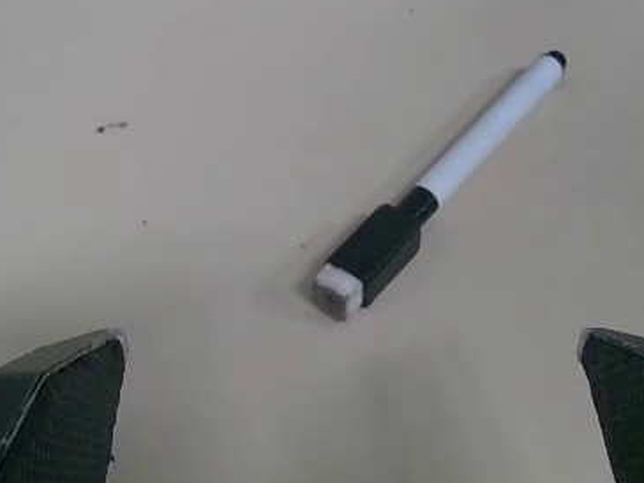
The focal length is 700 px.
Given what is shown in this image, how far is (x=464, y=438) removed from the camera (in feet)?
0.443

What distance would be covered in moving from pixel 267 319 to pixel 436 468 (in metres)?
0.054

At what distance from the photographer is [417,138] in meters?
0.199

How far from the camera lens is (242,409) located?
0.477 ft

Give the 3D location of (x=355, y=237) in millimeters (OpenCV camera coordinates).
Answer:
(8, -1, 170)

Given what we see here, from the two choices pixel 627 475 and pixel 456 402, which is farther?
pixel 456 402

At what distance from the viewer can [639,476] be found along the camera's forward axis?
8.6 cm

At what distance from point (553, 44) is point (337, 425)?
0.141m

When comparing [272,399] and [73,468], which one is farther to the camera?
[272,399]

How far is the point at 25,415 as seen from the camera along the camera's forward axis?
2.64 inches

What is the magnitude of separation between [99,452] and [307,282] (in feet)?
0.291

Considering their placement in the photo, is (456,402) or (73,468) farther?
(456,402)

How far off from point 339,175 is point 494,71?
0.199 ft

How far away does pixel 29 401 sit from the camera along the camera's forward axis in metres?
0.069

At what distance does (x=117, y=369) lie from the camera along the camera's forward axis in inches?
3.82

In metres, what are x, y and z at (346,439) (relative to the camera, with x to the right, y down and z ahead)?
(0.005, 0.040, 0.139)

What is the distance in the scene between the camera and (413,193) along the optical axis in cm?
17.9

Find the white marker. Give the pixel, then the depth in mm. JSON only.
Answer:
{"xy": [441, 187], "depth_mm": 182}
